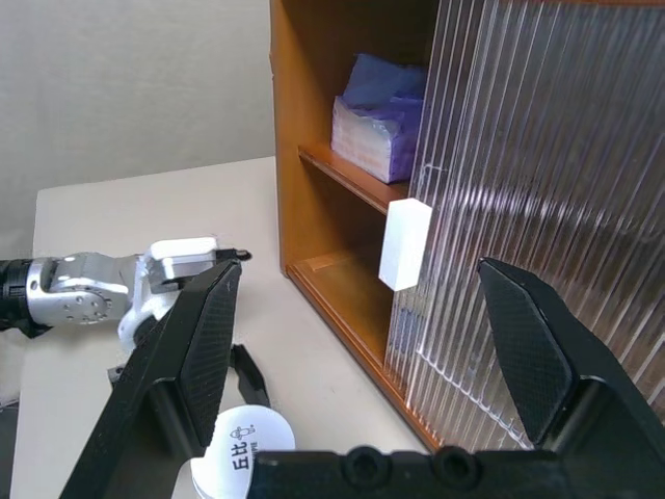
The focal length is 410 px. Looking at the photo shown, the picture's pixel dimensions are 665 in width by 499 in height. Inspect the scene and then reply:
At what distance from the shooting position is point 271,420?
231 millimetres

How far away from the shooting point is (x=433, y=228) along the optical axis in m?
0.240

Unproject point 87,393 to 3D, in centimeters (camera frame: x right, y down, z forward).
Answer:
(-19.6, 11.9, 33.2)

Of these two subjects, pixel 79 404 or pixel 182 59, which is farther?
pixel 182 59

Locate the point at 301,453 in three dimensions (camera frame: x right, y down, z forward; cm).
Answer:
(-0.4, 3.1, 6.2)

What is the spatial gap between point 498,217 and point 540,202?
0.95 inches

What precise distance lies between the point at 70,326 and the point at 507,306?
1.384ft

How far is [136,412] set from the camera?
6.2 cm

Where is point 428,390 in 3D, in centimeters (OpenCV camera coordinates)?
(6.9, 9.7, 27.9)

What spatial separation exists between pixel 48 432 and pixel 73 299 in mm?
100

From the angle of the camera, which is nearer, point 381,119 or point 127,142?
point 381,119

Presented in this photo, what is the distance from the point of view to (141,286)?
287 millimetres

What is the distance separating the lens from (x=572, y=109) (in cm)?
15.8

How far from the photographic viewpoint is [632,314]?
0.156m

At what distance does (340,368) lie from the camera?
1.181 feet

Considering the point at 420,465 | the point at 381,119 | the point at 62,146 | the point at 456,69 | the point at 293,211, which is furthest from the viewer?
the point at 62,146

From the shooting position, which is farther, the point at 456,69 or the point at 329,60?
the point at 329,60

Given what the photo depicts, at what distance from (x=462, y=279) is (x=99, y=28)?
0.945 meters

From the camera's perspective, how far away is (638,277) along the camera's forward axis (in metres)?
0.152

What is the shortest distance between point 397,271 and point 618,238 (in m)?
0.119

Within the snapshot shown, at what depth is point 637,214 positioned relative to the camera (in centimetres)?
14.7

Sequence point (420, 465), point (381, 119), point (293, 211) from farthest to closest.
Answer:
1. point (293, 211)
2. point (381, 119)
3. point (420, 465)

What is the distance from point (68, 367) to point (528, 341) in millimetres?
388
